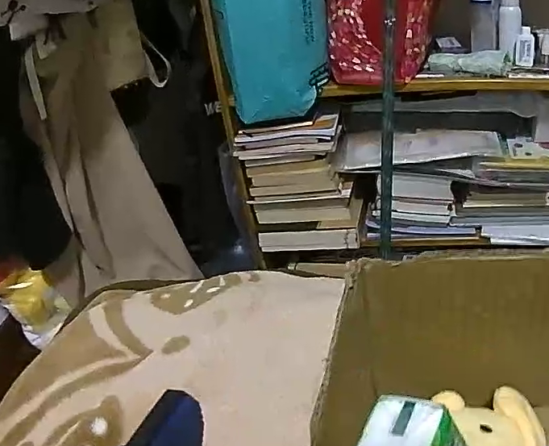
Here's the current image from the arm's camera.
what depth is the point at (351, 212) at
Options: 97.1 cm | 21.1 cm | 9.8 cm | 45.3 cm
97.1 cm
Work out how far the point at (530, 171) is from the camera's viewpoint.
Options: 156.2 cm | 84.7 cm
84.7 cm
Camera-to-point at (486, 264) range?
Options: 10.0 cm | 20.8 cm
20.8 cm
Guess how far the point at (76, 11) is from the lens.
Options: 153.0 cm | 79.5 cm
79.5 cm
